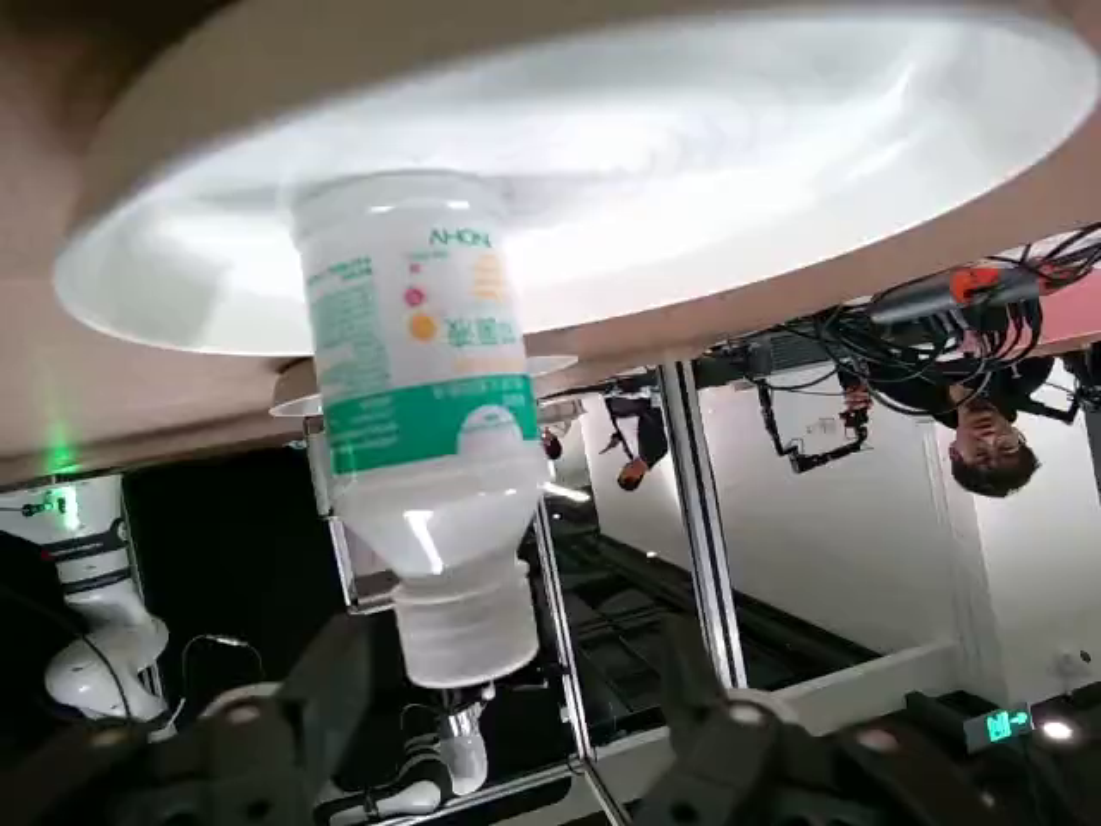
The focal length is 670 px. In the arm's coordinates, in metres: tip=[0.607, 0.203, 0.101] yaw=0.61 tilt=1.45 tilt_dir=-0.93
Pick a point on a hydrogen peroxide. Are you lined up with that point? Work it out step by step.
Hydrogen peroxide: at (422, 432)
Going straight down, the gripper lands at: (518, 639)
Error right in the image ~ -0.007 m
Error up in the image ~ 0.026 m
Image right, in the arm's axes = (cos(yaw), sin(yaw)) = (cos(0.61), sin(0.61)) = (0.820, 0.573)
Image up, in the arm's axes = (-sin(yaw), cos(yaw)) = (-0.573, 0.820)
Move = error right * image right + error up * image up = -0.007 * (0.820, 0.573) + 0.026 * (-0.573, 0.820) = (-0.021, 0.017) m
Target = tip + move = (0.607, 0.203) + (-0.021, 0.017) = (0.586, 0.220) m
Length of the move = sqrt((-0.021)**2 + 0.017**2) = 0.027 m
Lined up (within 0.02 m)? 0.027 >= 0.02, so no
